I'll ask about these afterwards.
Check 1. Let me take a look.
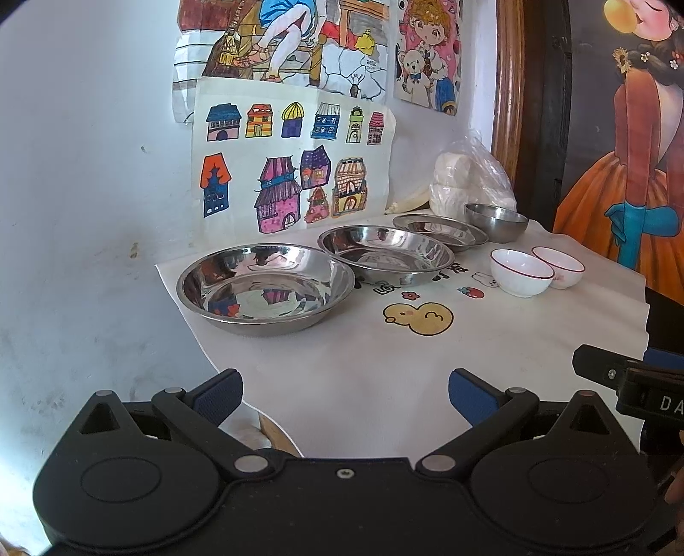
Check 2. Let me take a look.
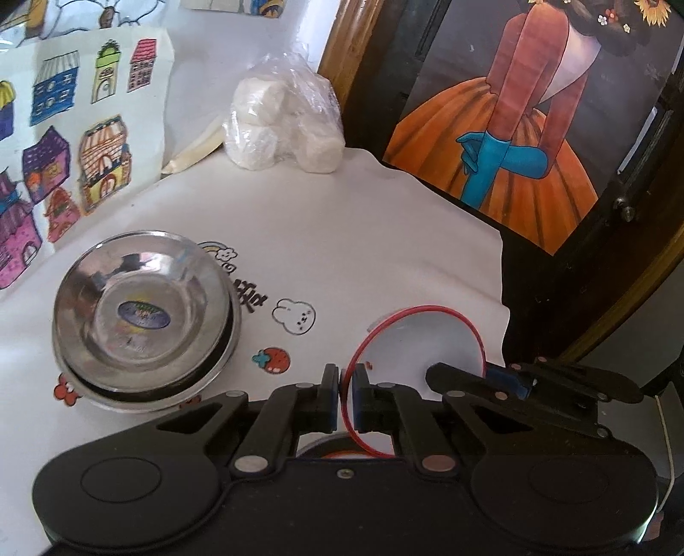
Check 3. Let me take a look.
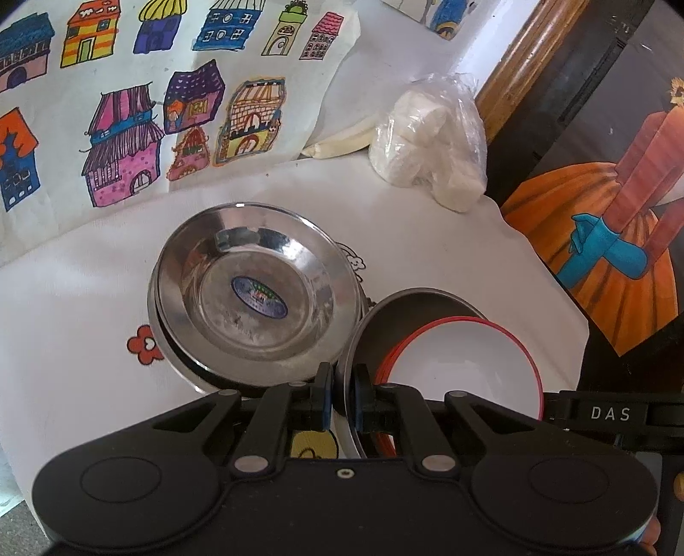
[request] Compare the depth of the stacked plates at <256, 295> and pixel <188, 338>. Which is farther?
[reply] the stacked plates at <256, 295>
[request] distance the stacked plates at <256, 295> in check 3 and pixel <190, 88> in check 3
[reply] approximately 19 cm
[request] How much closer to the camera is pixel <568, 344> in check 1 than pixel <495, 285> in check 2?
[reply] 19 cm
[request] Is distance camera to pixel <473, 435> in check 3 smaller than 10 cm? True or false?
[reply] true
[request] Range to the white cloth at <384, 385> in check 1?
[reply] approximately 22 cm
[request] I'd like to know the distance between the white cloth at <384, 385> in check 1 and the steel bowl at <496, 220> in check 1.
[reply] approximately 41 cm
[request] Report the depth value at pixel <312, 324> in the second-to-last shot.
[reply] approximately 31 cm
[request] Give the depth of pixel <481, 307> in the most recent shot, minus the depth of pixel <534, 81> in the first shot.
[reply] -29 cm
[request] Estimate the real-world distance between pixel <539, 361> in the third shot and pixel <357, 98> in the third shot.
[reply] approximately 44 cm
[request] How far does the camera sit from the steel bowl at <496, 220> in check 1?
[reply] approximately 50 cm
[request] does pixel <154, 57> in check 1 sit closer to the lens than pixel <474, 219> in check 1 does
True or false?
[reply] true
